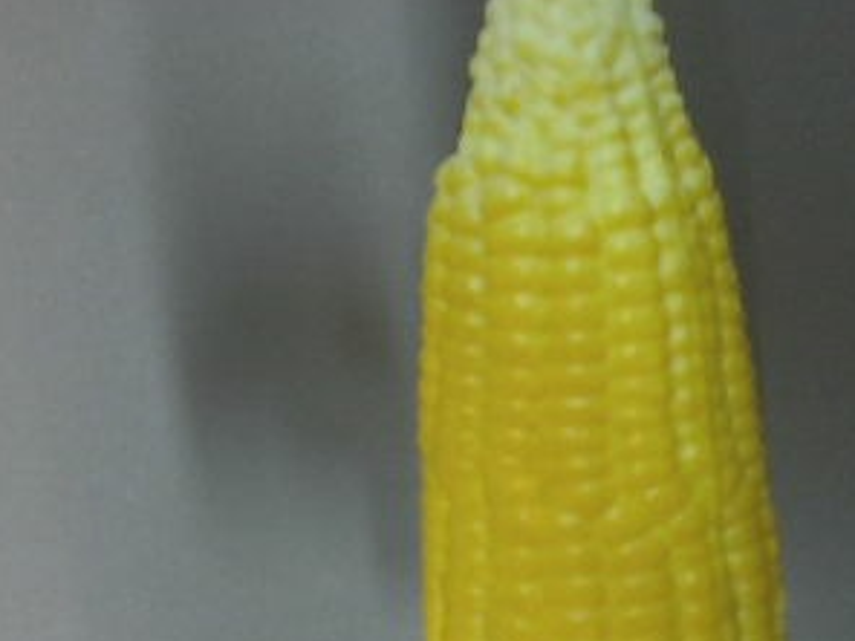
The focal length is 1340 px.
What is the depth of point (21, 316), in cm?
19.7
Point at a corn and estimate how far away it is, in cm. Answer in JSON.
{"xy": [602, 541], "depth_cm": 15.8}
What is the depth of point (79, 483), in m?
0.205
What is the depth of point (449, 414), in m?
0.163
